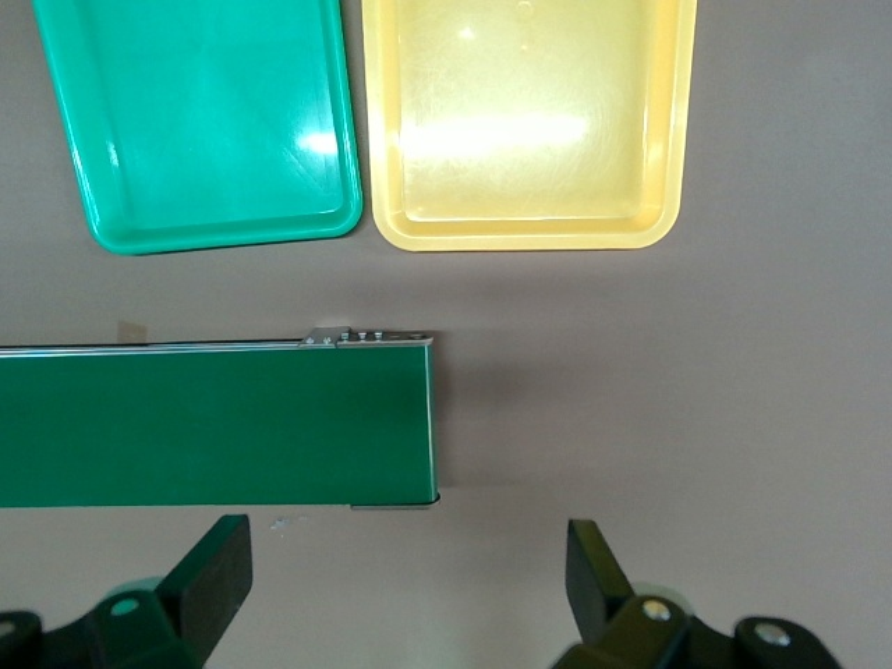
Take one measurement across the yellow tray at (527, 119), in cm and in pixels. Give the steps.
True size ≈ 26.4 cm
Opposite edges: (370, 125), (685, 125)
Size in pixels = 685 − 370 = 315 px
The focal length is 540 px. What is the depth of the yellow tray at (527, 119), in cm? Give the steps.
Depth = focal length × true size / size in pixels = 540 × 26.4 / 315 = 45.3 cm
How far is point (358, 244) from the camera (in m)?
0.51
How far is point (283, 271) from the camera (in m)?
0.52
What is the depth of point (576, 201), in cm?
48.9
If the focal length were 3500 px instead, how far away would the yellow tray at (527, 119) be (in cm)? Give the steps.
Depth = focal length × true size / size in pixels = 3500 × 26.4 / 315 = 293.3 cm
